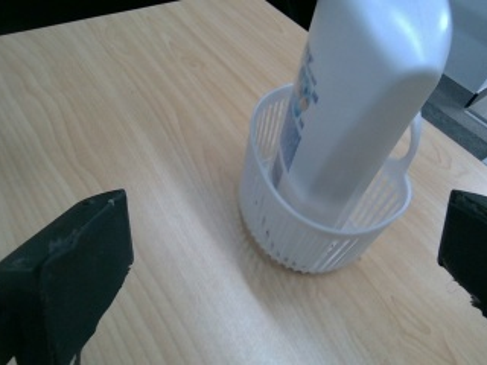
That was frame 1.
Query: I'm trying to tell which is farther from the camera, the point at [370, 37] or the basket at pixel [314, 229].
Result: I'd go with the basket at pixel [314, 229].
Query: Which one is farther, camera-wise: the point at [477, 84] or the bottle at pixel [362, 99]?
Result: The point at [477, 84] is more distant.
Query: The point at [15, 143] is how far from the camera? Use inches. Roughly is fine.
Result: The depth is 13 in.
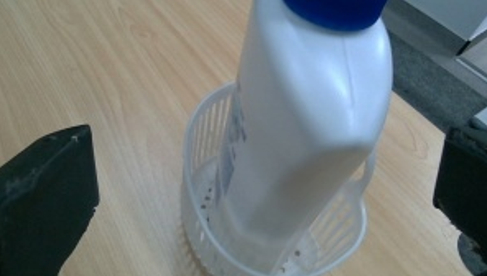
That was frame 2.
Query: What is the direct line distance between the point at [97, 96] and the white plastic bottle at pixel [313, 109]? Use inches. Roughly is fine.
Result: I'd say 11 in.
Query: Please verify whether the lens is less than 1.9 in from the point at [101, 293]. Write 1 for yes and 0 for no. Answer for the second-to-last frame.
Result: 0
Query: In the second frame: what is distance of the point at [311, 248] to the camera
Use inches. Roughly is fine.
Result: Around 11 in.
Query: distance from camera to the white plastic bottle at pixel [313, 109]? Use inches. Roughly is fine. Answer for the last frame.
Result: Roughly 5 in from the viewpoint.
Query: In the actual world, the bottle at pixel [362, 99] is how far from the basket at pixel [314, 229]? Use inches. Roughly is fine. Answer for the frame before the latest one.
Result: I get 3 in.
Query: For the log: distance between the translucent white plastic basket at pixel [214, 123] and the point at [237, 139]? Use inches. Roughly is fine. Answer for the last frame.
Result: It comes to 4 in.
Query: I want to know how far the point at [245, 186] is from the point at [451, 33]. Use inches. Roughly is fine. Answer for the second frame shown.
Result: I'd say 61 in.
